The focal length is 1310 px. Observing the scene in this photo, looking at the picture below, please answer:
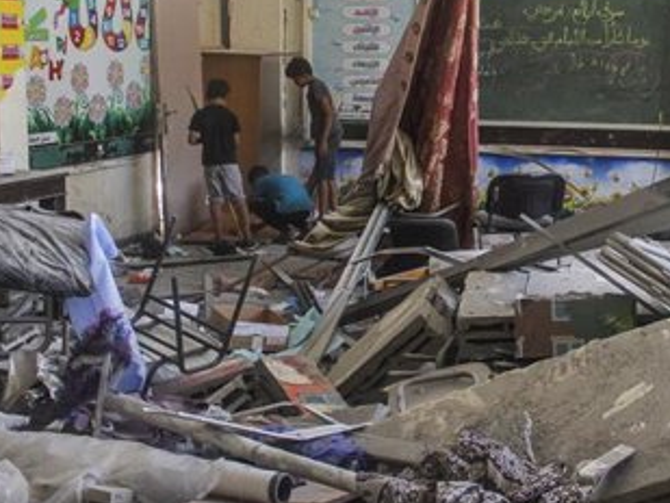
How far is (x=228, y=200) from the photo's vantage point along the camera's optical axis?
1103 cm

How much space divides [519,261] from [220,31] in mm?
6823

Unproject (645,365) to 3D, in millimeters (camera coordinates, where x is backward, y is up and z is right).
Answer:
(-4084, -363, 983)

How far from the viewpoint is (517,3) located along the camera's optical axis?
1162cm

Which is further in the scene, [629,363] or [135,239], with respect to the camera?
[135,239]

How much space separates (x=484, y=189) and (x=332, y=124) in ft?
4.91

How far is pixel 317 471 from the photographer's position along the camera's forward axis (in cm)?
361

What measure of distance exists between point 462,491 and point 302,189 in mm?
7761

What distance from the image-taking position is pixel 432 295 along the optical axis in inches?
234

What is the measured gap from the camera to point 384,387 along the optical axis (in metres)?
5.69

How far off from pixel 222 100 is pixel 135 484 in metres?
7.85

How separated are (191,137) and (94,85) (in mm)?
1227

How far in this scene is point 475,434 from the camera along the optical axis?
3.93 metres

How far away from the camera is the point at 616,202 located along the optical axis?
20.0 ft

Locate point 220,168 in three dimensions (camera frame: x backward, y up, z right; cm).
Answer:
(-1089, 69, -93)

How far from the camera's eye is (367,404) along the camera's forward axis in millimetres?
5560

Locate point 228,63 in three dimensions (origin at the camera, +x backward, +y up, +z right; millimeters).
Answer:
(-12231, 1732, -970)

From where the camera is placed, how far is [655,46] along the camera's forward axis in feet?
37.0

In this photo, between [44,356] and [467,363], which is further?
[467,363]

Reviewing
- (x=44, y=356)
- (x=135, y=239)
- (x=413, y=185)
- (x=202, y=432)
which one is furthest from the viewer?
(x=135, y=239)

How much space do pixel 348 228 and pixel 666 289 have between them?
2.46m

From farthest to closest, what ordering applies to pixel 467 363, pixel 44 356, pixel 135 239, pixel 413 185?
pixel 135 239, pixel 413 185, pixel 467 363, pixel 44 356

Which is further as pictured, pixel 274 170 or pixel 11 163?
pixel 274 170
